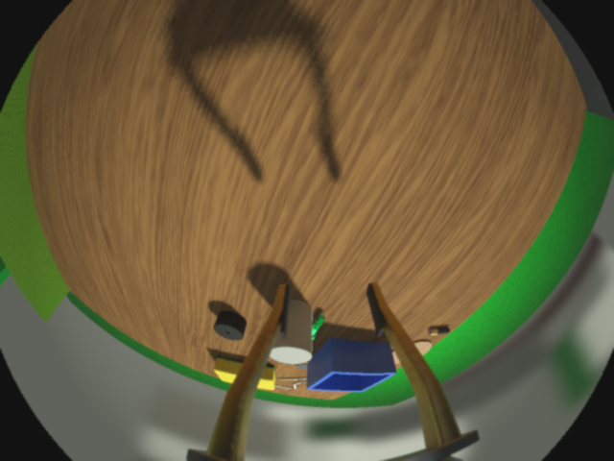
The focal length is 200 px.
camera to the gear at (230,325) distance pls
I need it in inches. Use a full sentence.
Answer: The depth of the gear at (230,325) is 8.5 inches.
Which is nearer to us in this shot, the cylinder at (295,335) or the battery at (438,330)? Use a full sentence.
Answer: Measured from the camera, the closer of the cylinder at (295,335) and the battery at (438,330) is the cylinder.
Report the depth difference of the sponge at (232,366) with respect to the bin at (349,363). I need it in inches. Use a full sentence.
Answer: The extra depth of the sponge at (232,366) over the bin at (349,363) is 2.9 inches.
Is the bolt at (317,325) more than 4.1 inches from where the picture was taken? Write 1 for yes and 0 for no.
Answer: 1
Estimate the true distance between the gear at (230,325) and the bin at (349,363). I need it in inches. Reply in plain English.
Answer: Straight-line distance, the gear at (230,325) to the bin at (349,363): 6.4 inches.
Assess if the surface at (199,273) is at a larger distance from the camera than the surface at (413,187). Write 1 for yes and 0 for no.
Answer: 1
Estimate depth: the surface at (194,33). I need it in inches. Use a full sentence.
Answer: Measured from the camera, the surface at (194,33) is 3.3 inches away.
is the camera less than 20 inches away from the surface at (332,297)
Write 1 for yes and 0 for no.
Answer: 1
